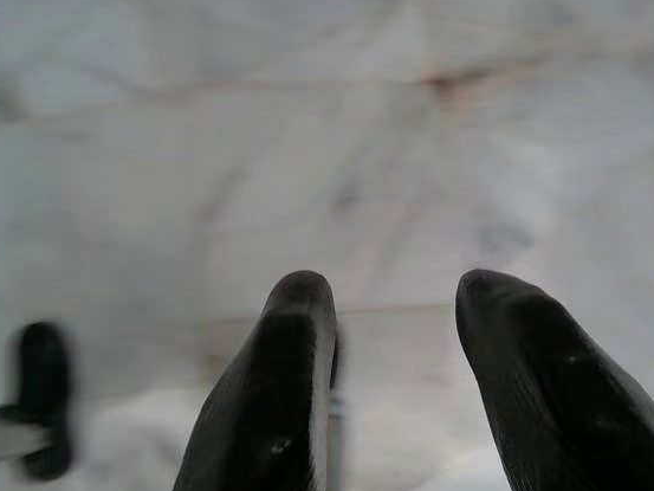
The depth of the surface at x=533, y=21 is 0.843 m.
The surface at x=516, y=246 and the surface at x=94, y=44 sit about 0.799 m from each other.
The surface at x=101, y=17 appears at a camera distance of 0.857 m.
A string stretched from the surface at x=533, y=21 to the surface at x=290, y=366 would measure 0.958 m.
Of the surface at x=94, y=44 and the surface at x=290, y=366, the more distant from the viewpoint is the surface at x=94, y=44.
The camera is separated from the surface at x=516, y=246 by 0.767 m.
